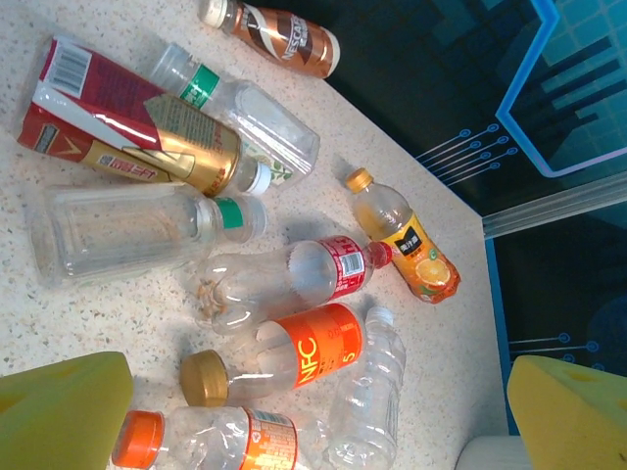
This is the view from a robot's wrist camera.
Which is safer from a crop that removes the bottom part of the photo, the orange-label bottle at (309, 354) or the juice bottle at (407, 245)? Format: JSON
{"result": "the juice bottle"}
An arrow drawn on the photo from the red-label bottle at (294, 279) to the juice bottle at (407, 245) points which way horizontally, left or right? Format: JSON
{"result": "right"}
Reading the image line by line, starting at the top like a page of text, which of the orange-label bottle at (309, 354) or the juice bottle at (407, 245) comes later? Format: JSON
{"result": "the orange-label bottle"}
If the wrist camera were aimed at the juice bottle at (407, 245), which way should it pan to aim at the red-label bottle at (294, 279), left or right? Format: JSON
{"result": "left"}
